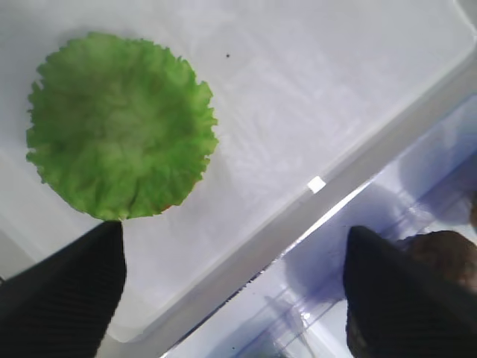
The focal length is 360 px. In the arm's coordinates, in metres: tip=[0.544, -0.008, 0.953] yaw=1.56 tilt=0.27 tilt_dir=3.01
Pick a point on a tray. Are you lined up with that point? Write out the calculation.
Tray: at (350, 168)
Spot straight below the gripper: (231, 181)
Error right in the picture ≈ 0.087 m
Error up in the picture ≈ 0.009 m
Picture right, in the arm's axes = (cos(yaw), sin(yaw)) = (cos(1.56), sin(1.56)) = (0.011, 1.000)
Picture up, in the arm's axes = (-sin(yaw), cos(yaw)) = (-1.000, 0.011)
Move = error right × picture right + error up × picture up = 0.087 × (0.011, 1.000) + 0.009 × (-1.000, 0.011) = (-0.008, 0.087) m
Target = tip + move = (0.544, -0.008) + (-0.008, 0.087) = (0.536, 0.079) m
Length of the move = √((-0.008)² + 0.087²) = 0.087 m
Lined up (within 0.02 m)? 0.087 ≥ 0.02, so no
